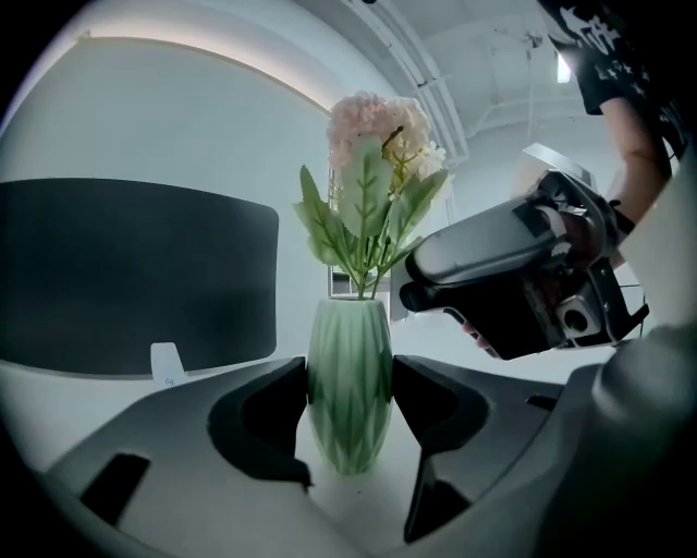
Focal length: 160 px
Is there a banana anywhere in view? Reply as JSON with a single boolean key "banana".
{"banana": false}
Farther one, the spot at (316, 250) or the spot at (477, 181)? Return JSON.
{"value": "spot at (477, 181)"}
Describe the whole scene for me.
A fisheye view shows two dark-padded gripper jaws on either side of a pale green vase holding pink and white flowers. A person's arm comes in from the right next to a grey and black handheld device. There's a dark screen-like panel on the left, with light walls and a white ceiling with pipes behind.
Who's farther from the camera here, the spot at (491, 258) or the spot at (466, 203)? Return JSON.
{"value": "spot at (466, 203)"}
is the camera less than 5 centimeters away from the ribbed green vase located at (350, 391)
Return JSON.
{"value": false}
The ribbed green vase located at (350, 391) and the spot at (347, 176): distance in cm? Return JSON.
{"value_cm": 11.0}
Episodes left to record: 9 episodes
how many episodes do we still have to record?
There are 9 episodes left to record.
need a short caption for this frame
Gripper jaws around a green flower vase
